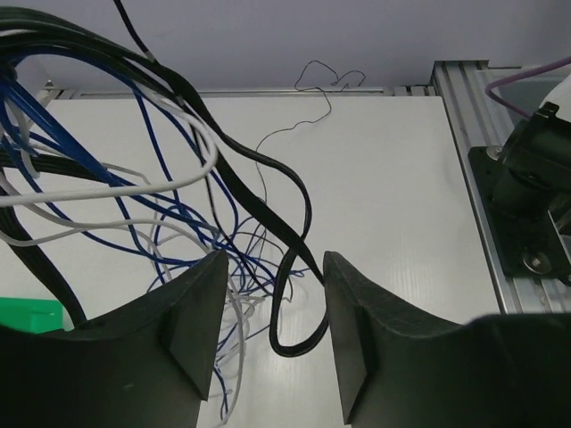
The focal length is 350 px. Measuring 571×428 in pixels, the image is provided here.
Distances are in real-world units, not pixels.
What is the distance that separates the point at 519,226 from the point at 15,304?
0.562 meters

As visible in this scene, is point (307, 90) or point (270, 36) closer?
point (270, 36)

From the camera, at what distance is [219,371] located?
1.162 feet

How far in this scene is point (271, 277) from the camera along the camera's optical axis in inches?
15.94

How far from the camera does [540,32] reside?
0.554m

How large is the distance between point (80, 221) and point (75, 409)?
498 mm

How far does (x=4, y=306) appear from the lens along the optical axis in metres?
0.341

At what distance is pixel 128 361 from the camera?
0.059 m

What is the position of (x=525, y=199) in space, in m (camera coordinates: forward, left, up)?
(0.390, -0.268, 0.022)

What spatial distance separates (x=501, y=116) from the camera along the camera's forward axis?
21.15 inches

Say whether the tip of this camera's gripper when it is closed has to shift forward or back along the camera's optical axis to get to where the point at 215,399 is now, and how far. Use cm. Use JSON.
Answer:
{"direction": "forward", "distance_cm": 19.0}

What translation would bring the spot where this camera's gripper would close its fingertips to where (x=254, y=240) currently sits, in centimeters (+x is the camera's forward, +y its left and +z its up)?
(29.3, 3.6, -1.1)

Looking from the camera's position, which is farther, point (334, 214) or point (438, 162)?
point (438, 162)

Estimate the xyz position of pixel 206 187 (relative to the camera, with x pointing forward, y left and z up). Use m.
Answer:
(0.496, 0.116, 0.045)

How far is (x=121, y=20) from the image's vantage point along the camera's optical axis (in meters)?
0.580

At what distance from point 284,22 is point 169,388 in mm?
605

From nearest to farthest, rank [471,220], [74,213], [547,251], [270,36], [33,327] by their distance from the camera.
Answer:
1. [33,327]
2. [547,251]
3. [471,220]
4. [74,213]
5. [270,36]

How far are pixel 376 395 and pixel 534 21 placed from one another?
69.4 centimetres

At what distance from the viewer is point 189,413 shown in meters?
0.093

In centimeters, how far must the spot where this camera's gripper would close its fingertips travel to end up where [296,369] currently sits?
24.3

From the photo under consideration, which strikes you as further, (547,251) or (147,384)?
(547,251)

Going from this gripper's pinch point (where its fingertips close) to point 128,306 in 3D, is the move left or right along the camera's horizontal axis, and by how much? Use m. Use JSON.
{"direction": "left", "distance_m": 0.035}

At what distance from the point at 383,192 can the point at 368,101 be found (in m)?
0.199

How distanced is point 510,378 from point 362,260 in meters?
0.393

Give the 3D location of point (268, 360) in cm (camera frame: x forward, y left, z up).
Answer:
(35.8, 2.0, -14.6)

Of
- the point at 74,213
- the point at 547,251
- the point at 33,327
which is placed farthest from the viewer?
the point at 74,213

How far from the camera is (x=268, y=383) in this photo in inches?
13.56
